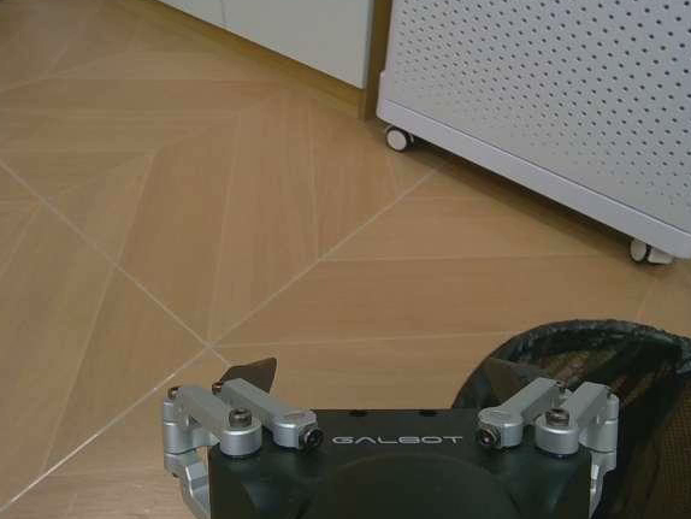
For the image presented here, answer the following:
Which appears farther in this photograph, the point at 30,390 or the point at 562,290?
the point at 562,290

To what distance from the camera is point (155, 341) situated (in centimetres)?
59.7

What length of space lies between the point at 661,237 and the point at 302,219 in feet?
1.738

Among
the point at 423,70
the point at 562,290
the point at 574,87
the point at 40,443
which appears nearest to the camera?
the point at 40,443

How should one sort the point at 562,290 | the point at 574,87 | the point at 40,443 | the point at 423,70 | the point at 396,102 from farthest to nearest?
the point at 396,102, the point at 423,70, the point at 562,290, the point at 574,87, the point at 40,443

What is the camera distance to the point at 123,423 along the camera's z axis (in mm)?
524

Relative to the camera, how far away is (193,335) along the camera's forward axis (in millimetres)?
606

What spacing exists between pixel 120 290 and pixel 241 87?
0.591 m

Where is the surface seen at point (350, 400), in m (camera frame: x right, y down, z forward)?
(0.007, 0.163, 0.549)

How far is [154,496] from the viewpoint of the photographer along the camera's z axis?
1.554 ft

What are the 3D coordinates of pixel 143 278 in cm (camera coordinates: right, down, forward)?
(-27.9, 2.7, 66.5)

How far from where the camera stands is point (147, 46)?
1.178m

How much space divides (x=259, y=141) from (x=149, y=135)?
0.684 ft

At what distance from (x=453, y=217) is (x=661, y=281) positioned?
1.088ft

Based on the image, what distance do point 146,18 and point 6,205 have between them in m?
0.776

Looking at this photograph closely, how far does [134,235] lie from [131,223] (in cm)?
2.8

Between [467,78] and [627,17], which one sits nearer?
[627,17]

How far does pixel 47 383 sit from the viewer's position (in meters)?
0.554

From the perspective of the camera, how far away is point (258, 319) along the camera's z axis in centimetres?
62.7

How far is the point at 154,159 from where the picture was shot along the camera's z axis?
85.9 cm

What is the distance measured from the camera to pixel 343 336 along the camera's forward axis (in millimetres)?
615

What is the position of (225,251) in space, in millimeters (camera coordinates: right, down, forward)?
(-177, -12, 708)

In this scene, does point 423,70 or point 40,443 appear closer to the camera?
point 40,443
